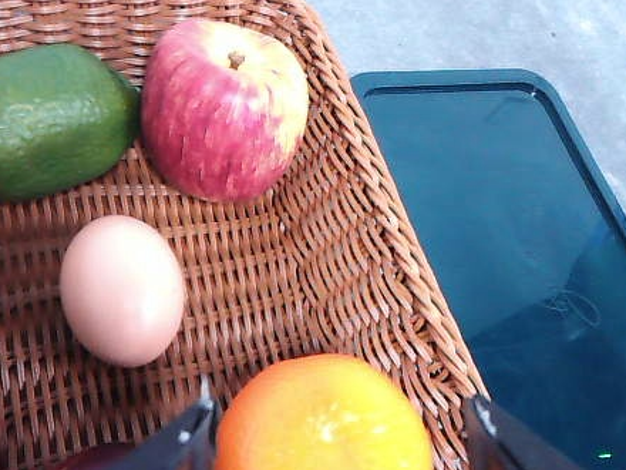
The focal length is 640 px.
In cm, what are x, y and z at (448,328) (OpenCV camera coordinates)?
(5.4, 3.7, 25.2)

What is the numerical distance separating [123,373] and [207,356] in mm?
35

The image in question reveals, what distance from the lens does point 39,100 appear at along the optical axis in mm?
251

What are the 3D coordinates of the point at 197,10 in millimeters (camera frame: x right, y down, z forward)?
(-55, -107, 318)

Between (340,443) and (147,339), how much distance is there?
0.08 meters

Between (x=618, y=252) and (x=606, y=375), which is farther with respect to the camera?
(x=618, y=252)

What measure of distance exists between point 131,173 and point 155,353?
10.3 centimetres

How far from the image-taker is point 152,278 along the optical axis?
24.2cm

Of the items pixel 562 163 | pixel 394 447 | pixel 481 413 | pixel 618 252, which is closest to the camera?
pixel 481 413

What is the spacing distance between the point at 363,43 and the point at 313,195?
161 millimetres

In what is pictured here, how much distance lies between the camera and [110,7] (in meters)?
0.30

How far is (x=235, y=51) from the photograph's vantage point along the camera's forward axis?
0.901ft

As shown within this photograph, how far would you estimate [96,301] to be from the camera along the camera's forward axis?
0.24m

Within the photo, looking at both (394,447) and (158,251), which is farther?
(158,251)

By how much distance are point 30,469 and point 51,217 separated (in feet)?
0.35

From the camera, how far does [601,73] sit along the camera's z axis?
1.603ft

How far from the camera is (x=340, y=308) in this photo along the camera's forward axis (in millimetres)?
286

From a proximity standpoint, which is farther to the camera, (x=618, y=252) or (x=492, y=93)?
(x=492, y=93)

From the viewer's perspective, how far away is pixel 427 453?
0.22m

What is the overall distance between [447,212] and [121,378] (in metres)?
0.20

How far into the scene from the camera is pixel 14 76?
25.1cm

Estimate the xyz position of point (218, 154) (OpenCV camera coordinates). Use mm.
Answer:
(-38, -33, 268)

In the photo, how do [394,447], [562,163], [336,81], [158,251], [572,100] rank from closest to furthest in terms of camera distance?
[394,447] < [158,251] < [336,81] < [562,163] < [572,100]
